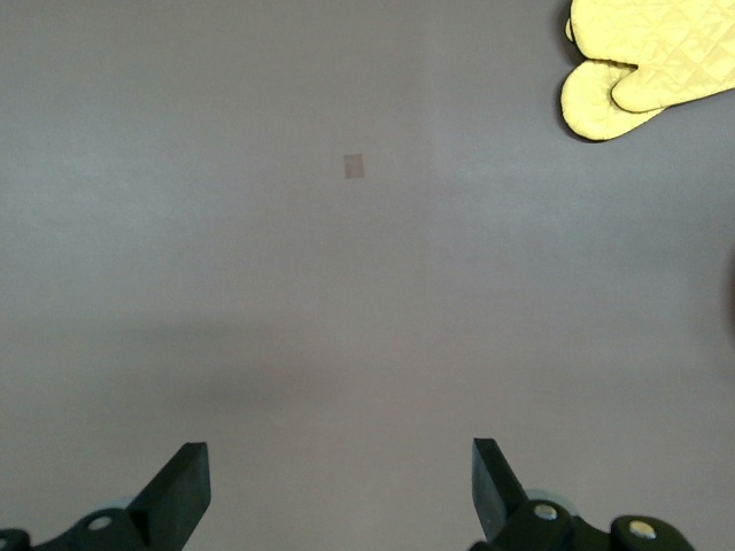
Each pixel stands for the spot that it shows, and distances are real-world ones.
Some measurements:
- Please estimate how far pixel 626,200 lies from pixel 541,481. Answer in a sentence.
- The segment joining pixel 626,200 and pixel 541,481 has a length of 38.6 centimetres.
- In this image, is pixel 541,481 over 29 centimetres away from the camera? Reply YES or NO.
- YES.
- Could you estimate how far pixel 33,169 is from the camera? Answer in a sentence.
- In camera coordinates, pixel 33,169 has a depth of 56.1 centimetres.
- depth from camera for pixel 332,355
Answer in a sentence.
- As far as I can tell, pixel 332,355 is 58.0 centimetres from the camera.
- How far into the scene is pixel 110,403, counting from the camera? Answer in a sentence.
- The camera sees pixel 110,403 at a depth of 58.7 centimetres.
